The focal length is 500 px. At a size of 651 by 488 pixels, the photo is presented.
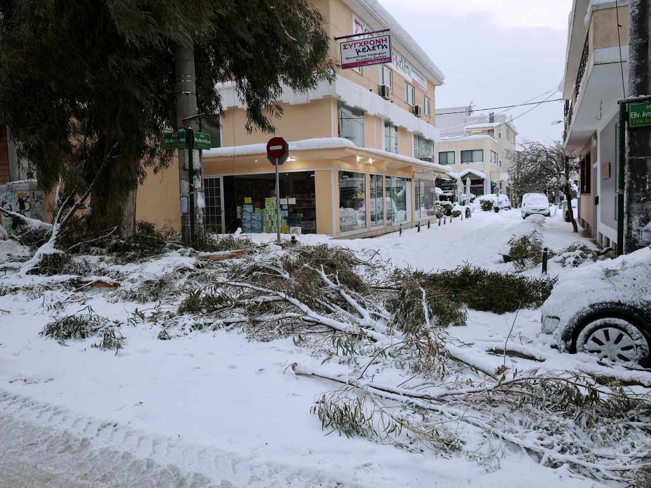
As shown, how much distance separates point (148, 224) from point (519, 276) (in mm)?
8631

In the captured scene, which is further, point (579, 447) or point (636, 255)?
point (636, 255)

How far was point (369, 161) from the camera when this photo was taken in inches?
785

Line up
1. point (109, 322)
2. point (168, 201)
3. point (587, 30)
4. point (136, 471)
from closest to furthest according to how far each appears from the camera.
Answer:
1. point (136, 471)
2. point (109, 322)
3. point (587, 30)
4. point (168, 201)

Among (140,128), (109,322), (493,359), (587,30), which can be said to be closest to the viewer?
(493,359)

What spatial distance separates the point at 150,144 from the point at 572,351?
10.9m

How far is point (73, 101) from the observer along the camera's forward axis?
32.2 ft

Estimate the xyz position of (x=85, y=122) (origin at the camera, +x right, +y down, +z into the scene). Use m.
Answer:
(-5.27, -2.66, 10.77)

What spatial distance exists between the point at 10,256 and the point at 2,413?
21.9 feet

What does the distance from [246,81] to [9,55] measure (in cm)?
598

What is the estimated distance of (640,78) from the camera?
6.74 m

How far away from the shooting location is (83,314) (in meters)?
5.99

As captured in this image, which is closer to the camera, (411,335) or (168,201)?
(411,335)

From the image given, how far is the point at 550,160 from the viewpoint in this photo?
23331 mm

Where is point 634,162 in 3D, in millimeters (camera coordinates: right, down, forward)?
(4112, -1083, 6695)

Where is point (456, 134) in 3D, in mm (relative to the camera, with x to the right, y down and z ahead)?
(16498, -13758, 62862)

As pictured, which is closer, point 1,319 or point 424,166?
point 1,319

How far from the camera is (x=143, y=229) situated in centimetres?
1183

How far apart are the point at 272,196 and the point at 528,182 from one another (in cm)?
1297

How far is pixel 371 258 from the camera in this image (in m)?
8.58

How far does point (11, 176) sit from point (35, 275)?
28.3ft

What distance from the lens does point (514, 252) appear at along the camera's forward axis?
10.6 meters

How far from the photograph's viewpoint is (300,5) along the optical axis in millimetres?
11676
